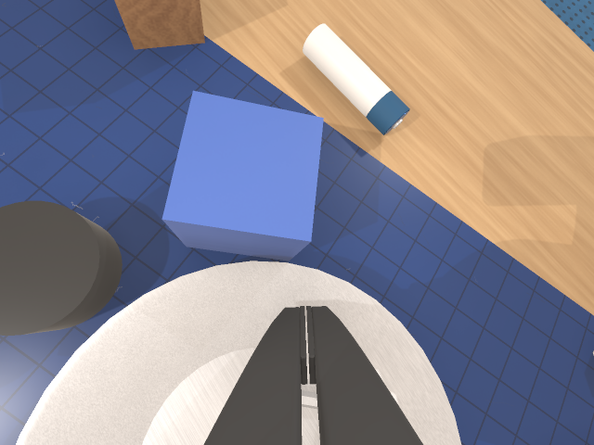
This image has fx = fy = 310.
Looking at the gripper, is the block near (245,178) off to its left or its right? Easy: left.
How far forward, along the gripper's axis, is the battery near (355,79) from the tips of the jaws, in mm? 61 millimeters more.
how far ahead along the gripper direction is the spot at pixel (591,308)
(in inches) Around 1.8 inches forward.
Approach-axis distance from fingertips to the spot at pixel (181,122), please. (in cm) Close to 4.9 centimeters.
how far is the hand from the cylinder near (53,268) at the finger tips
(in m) 0.092 meters, roughly.
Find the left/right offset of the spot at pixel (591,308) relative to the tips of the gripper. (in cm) Close to 15.7 centimeters right.
